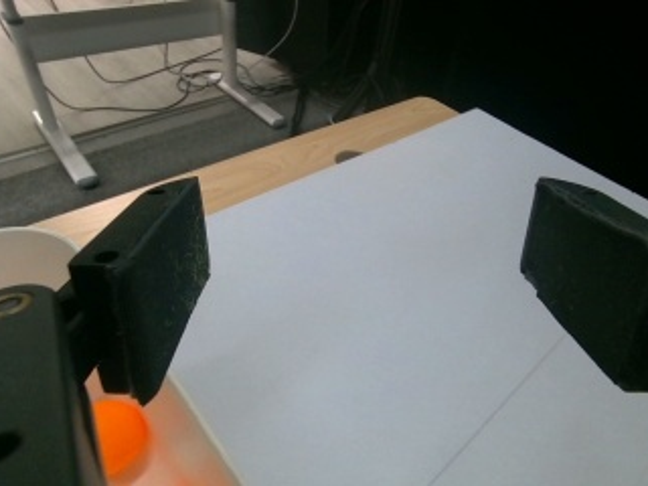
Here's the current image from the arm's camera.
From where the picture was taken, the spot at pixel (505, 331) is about 37.1 cm away.
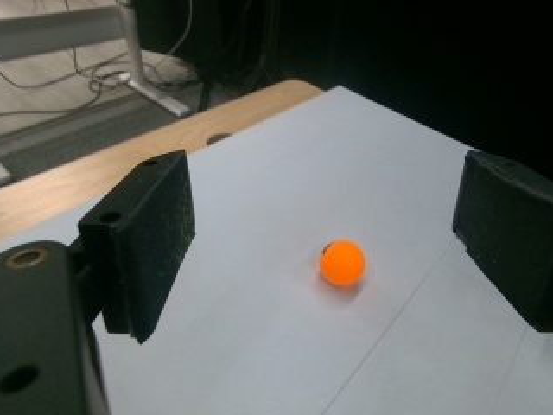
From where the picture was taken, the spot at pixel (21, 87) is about 193.1 cm away.
